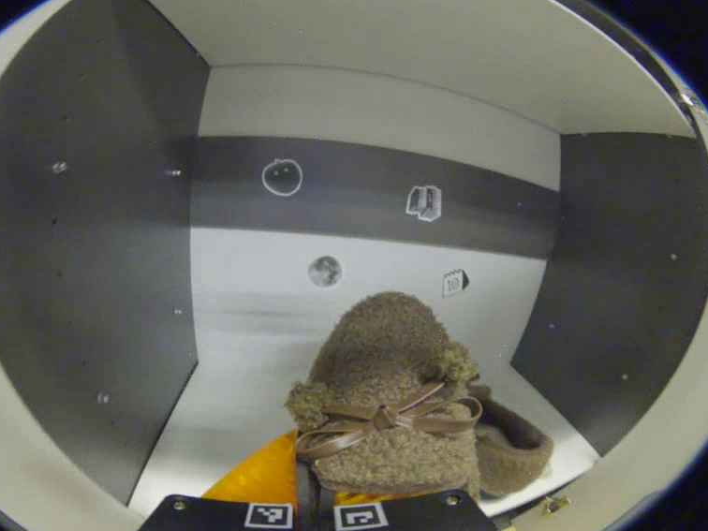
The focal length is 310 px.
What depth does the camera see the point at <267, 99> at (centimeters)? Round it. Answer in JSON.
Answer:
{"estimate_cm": 20}
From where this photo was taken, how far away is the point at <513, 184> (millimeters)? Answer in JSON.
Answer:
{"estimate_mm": 251}
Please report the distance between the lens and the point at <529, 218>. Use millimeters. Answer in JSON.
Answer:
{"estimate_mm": 265}
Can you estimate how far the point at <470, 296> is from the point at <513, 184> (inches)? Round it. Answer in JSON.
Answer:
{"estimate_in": 5}
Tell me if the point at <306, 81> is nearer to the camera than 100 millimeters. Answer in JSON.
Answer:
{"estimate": false}
